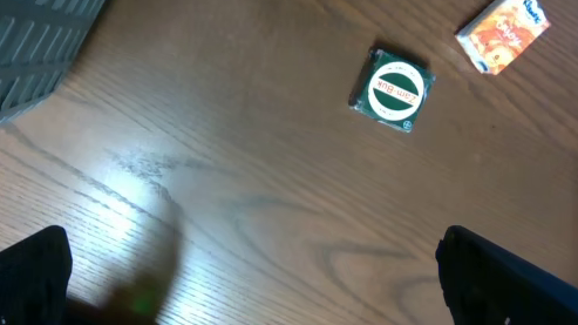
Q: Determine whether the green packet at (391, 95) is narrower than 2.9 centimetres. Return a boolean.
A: False
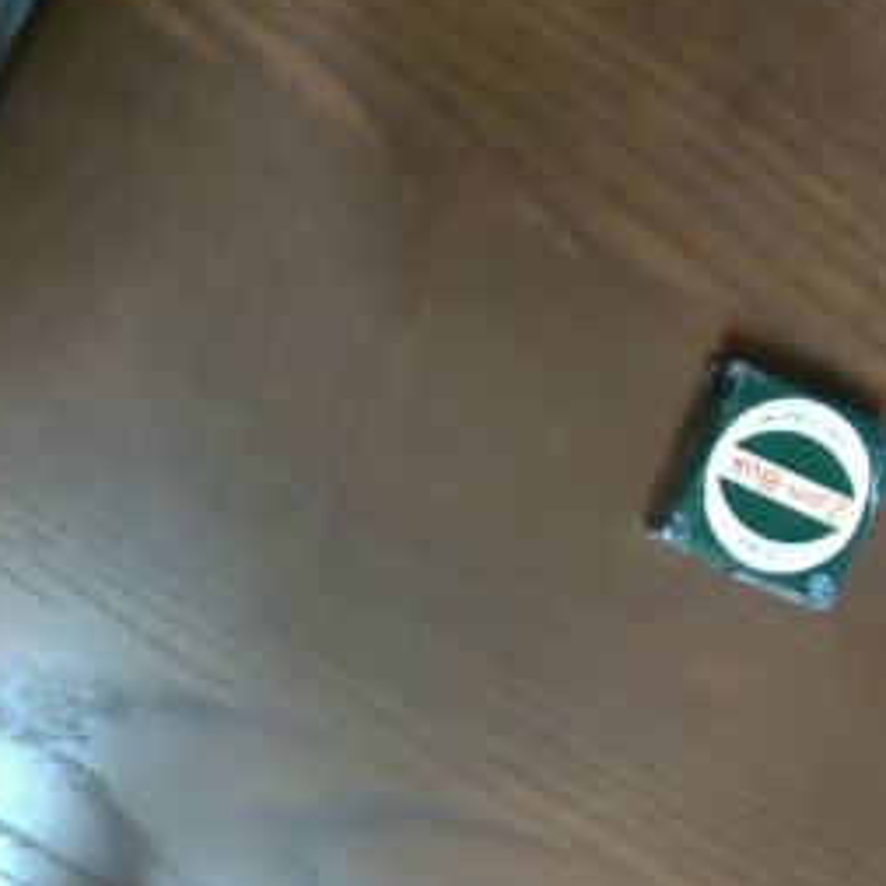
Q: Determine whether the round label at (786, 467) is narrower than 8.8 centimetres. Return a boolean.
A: True
